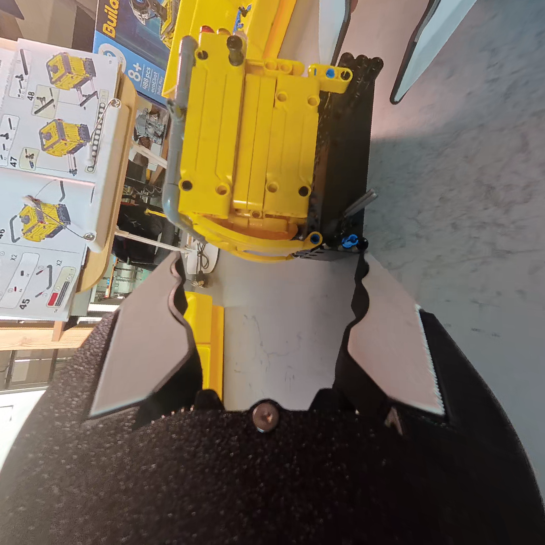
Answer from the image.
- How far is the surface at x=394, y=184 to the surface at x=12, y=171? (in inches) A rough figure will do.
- 17 in
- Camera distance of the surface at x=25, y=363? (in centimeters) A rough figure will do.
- 362 cm
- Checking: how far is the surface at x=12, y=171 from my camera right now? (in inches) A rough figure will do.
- 11 in
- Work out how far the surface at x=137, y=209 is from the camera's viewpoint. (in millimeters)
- 2101 mm
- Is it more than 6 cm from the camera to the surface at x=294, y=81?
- yep
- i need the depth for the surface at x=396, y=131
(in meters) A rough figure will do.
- 0.15 m
